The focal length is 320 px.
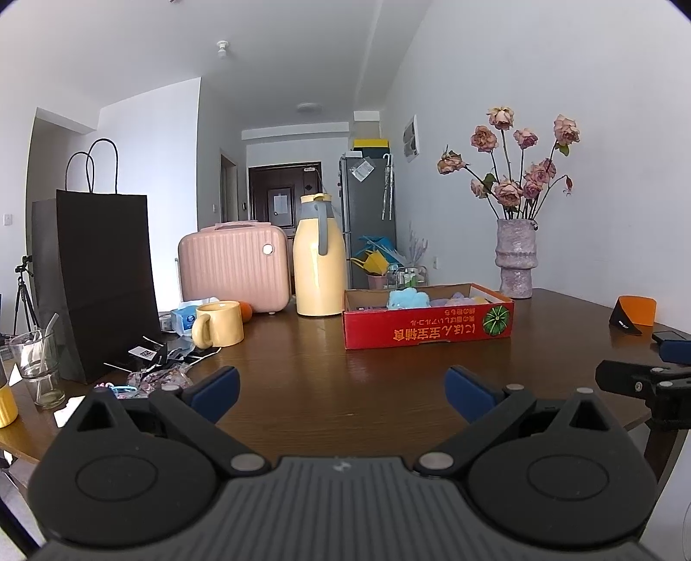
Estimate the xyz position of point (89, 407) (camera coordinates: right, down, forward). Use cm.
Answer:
(-7.2, 3.4, 6.6)

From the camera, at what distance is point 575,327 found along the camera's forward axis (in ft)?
1.87

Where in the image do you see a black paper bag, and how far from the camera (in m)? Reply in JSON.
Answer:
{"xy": [102, 281], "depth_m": 0.460}

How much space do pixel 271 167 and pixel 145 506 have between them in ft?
17.58

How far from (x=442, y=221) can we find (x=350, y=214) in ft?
4.87

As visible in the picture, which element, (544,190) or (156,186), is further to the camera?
(156,186)

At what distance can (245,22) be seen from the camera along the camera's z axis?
5.879ft

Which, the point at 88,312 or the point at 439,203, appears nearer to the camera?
the point at 88,312

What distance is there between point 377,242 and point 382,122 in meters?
1.69

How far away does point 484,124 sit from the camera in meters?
1.30

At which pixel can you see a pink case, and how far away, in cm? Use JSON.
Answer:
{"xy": [236, 272], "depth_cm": 82.4}

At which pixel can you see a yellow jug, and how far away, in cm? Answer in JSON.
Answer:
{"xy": [320, 272], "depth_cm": 80.1}

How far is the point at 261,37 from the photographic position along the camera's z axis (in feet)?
6.74

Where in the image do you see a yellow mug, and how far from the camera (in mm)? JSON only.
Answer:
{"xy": [218, 324], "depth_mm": 599}

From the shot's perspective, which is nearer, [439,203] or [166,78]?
[439,203]

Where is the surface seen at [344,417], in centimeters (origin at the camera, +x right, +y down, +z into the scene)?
(0.1, 14.8, 35.2)

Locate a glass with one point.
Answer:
[37,367]

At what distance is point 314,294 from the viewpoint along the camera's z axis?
2.665 feet

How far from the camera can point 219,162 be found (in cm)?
341.6

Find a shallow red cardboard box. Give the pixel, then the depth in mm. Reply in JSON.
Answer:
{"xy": [428, 326], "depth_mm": 568}

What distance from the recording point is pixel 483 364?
1.520ft

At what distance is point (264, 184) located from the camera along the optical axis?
16.192 feet

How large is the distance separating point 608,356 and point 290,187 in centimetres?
506.0
